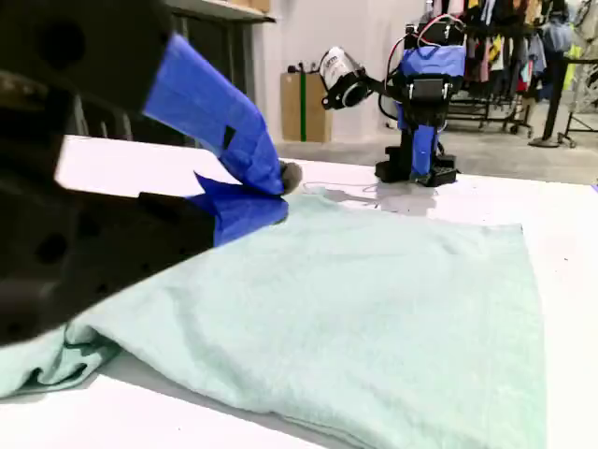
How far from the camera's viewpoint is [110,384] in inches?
6.37

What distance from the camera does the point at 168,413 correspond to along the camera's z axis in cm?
14.9

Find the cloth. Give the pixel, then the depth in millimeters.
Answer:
(393, 308), 215 millimeters

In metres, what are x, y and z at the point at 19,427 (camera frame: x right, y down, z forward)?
(-0.103, 0.080, 0.142)

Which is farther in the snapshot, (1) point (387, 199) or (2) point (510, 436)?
(1) point (387, 199)

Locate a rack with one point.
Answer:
(522, 33)

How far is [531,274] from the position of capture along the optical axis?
0.26 meters

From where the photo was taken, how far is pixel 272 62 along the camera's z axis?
2.23 m

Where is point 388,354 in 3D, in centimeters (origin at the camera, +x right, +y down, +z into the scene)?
(3.1, 6.8, 18.2)

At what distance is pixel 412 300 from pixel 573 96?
3.29 meters

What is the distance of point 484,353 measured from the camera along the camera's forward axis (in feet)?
0.61

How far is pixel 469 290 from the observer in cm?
23.6

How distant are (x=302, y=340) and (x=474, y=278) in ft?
0.40

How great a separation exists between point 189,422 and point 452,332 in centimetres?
12.4

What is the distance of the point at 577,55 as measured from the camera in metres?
2.74

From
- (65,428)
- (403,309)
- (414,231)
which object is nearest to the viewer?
(65,428)

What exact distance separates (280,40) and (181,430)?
91.56 inches

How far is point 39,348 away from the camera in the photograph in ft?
0.58

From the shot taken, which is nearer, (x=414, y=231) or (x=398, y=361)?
(x=398, y=361)
